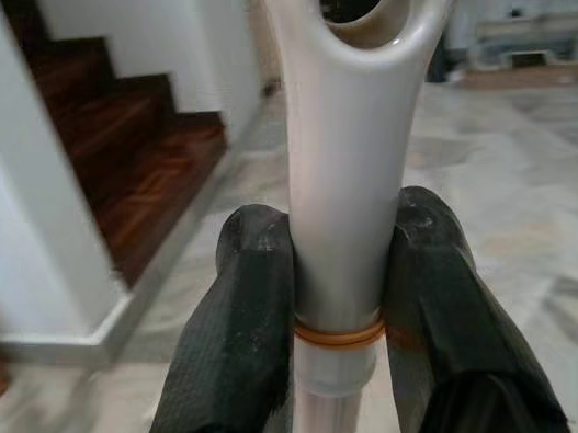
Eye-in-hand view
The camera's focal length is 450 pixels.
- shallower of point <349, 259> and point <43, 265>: point <349, 259>
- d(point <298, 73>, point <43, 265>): 106.6 centimeters
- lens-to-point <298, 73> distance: 6.5 centimeters
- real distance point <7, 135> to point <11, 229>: 20.9 centimeters
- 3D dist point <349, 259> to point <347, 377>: 3.8 centimeters
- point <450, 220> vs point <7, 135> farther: point <7, 135>
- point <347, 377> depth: 10.5 centimeters
